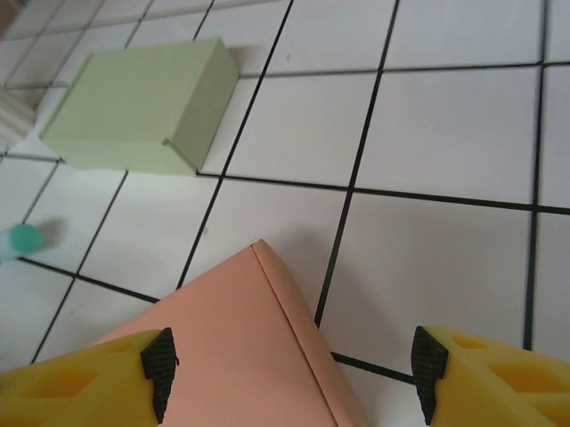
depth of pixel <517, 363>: 69 mm
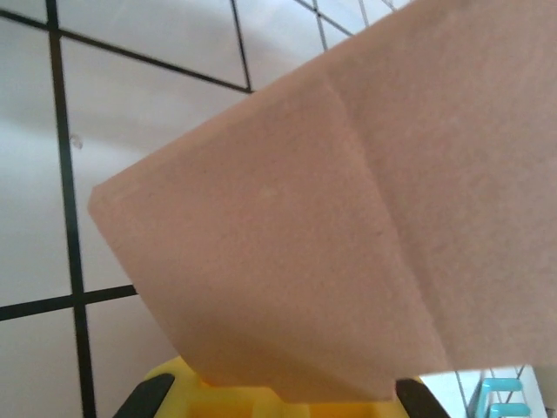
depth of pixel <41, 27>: 125 mm
